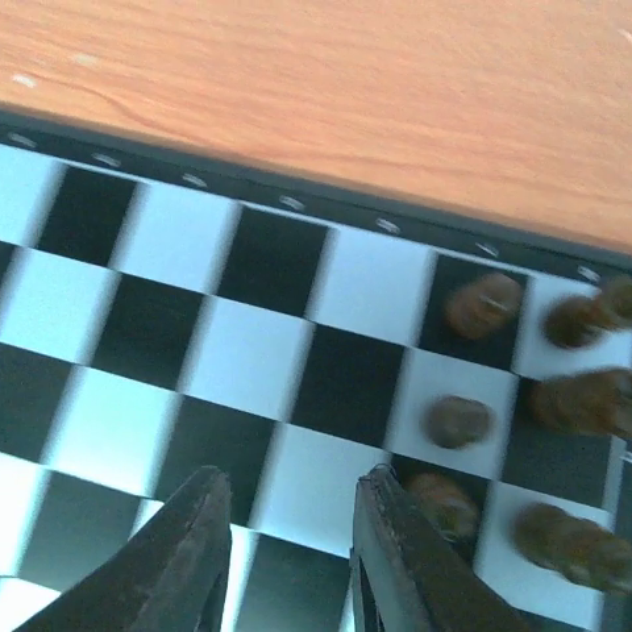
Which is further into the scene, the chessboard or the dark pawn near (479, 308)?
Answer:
The chessboard
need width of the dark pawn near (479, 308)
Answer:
15 millimetres
